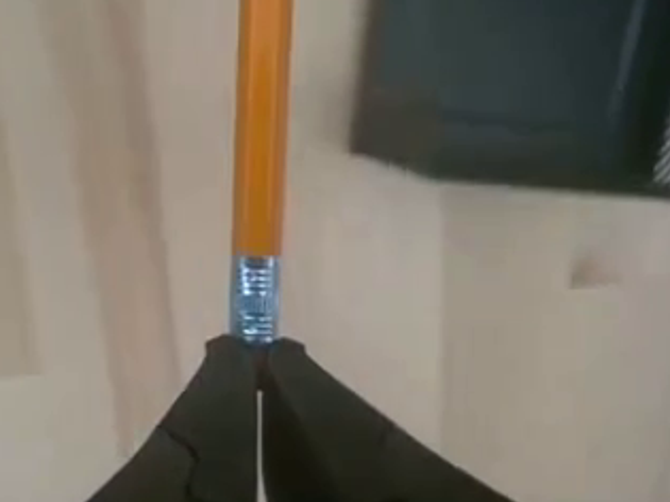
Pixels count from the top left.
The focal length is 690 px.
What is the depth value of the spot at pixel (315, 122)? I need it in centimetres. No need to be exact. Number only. 23
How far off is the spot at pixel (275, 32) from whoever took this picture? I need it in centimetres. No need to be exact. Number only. 10
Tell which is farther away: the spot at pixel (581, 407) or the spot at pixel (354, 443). spot at pixel (581, 407)
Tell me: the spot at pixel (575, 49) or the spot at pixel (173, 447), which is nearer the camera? spot at pixel (173, 447)
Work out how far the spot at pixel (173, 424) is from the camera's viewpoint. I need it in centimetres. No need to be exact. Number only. 7
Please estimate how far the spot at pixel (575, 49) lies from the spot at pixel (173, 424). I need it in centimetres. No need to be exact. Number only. 21
